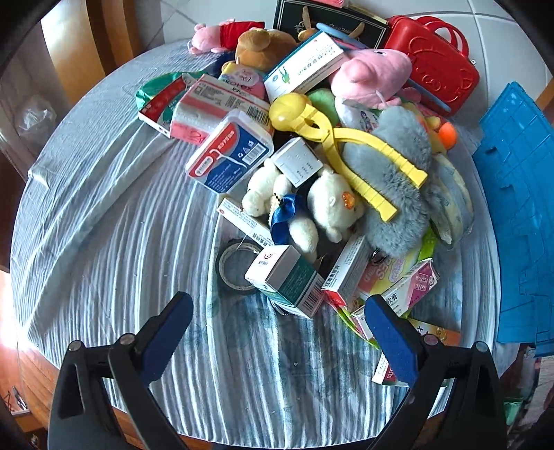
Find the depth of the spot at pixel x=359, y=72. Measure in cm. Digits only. 16.2
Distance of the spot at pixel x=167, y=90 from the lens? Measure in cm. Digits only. 24.2
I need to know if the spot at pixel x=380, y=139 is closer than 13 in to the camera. yep
